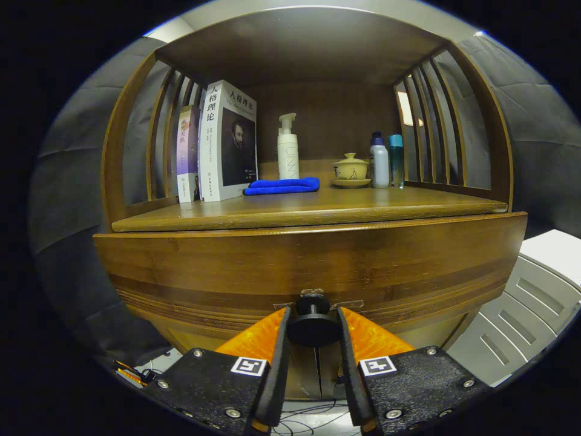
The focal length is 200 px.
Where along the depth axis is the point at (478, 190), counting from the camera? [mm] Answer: The point at (478, 190) sits 195 millimeters from the camera.
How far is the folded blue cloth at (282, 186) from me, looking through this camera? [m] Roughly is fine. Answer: In this image, the depth of the folded blue cloth at (282, 186) is roughly 0.37 meters.
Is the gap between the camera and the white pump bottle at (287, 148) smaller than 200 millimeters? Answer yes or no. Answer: no
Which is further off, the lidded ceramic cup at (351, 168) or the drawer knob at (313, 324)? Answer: Of the lidded ceramic cup at (351, 168) and the drawer knob at (313, 324), the more remote from the camera is the lidded ceramic cup.
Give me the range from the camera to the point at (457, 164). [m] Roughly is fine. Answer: Seen from the camera, the point at (457, 164) lies at a depth of 0.24 meters.
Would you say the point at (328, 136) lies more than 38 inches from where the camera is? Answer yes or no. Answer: no
